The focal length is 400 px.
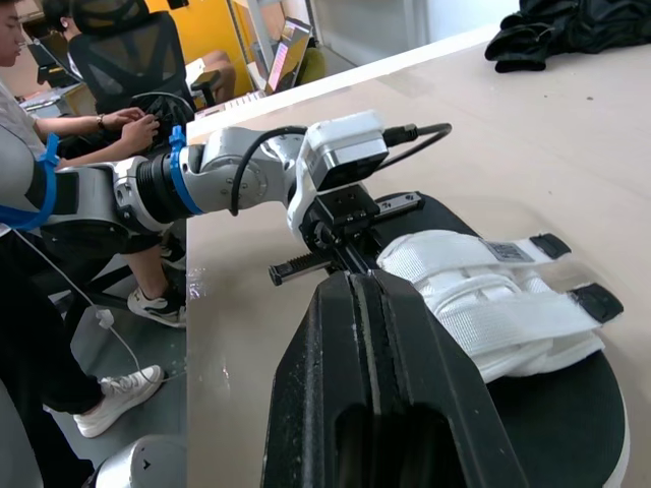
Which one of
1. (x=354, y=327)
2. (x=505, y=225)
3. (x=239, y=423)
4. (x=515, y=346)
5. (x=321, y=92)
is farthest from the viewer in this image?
(x=321, y=92)

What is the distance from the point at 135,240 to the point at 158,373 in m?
0.855

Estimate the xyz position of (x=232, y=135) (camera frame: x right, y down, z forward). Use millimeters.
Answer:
(-80, -91, 328)

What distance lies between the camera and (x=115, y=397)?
1036mm

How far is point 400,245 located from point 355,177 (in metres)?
0.053

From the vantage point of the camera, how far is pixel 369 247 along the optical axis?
0.257 m

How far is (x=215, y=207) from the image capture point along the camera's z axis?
1.136ft

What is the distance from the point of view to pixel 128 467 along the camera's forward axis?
12.66 inches

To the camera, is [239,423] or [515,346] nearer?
[515,346]

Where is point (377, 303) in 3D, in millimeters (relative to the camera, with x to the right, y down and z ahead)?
(9, 11, 73)

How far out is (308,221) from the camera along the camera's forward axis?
27.4 centimetres

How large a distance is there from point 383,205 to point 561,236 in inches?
5.72

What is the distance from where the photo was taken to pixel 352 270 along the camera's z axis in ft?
0.821

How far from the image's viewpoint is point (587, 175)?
35.3cm

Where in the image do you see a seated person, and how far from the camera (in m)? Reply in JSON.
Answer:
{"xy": [94, 125], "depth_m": 1.104}

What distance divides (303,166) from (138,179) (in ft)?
0.558

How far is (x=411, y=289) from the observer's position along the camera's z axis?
0.258 feet

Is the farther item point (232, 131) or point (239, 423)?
point (232, 131)
